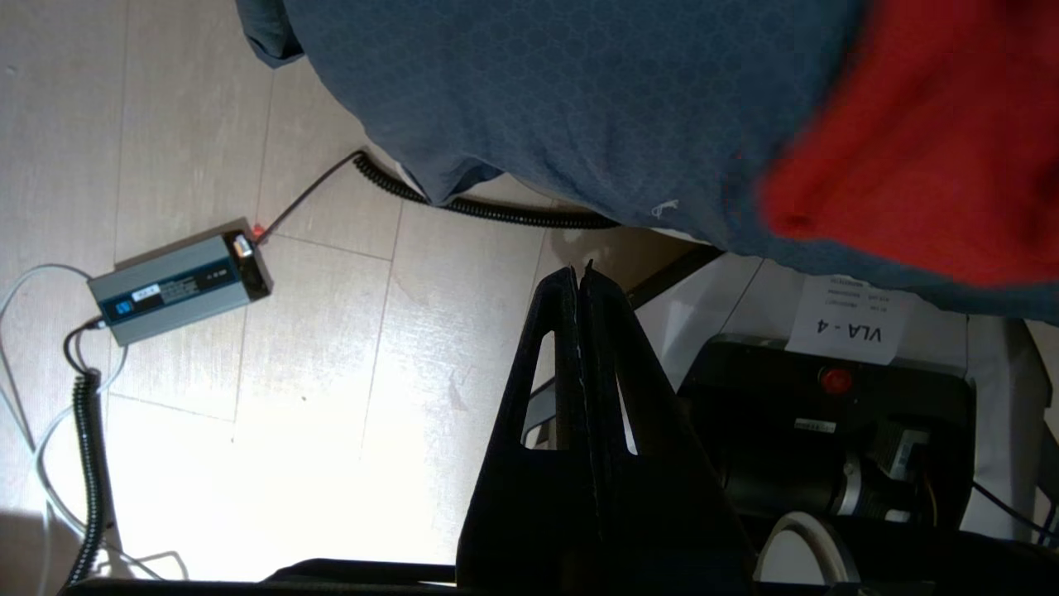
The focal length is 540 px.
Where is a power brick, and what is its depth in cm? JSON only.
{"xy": [178, 286], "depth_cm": 75.8}
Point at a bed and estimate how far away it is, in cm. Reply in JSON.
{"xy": [579, 100], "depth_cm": 20.1}
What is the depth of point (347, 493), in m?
0.871
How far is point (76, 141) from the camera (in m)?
0.740
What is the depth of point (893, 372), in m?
0.492
